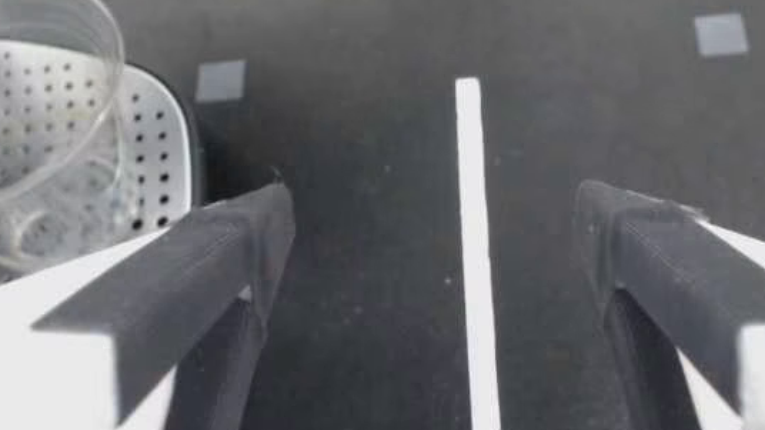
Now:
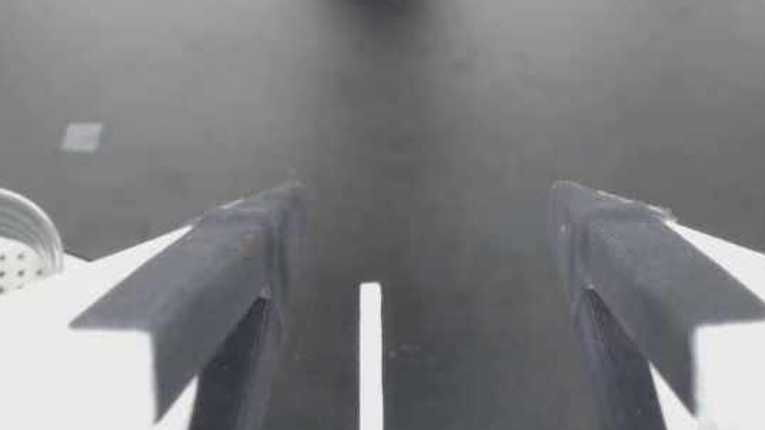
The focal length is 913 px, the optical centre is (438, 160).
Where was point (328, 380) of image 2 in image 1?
[425, 192]
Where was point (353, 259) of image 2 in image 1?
[446, 49]
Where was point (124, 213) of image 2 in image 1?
[183, 9]
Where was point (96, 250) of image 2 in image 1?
[155, 53]
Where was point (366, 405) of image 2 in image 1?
[469, 219]
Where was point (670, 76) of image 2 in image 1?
out of view
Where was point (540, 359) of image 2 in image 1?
[674, 160]
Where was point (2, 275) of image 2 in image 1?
[49, 87]
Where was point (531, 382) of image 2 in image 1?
[664, 187]
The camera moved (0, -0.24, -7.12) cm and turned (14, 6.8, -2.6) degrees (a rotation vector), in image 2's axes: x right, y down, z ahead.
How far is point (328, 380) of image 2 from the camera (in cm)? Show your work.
In image 1: (425, 192)
Lens distortion: small
Corrected for the turn = (425, 192) rotated by (-14, -6.8, 2.6) degrees = (306, 420)
Parallax in y = 420 - 380 = 40 px
Pixels from centre = 420 - 160 = 260 px
Depth = (focal length * move down - pixels from centre * move ahead) / parallax = (913 * (-0.24) - 260 * (-7.12)) / 40 = (-219.12 - (-1851.2)) / 40 = 1632.08 / 40 = 40.8 cm
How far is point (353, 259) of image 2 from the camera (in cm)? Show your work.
In image 1: (446, 49)
Lens distortion: small
Corrected for the turn = (446, 49) rotated by (-14, -6.8, 2.6) degrees = (337, 271)
Parallax in x = 337 - 353 = -16 px
Pixels from centre = 337 - 438 = -101 px
Depth = (focal length * move right - pixels from centre * move ahead) / parallax = (913 * 0 - (-101) * (-7.12)) / (-16) = (0 - 719.12) / (-16) = -719.12 / (-16) = 44.9 cm
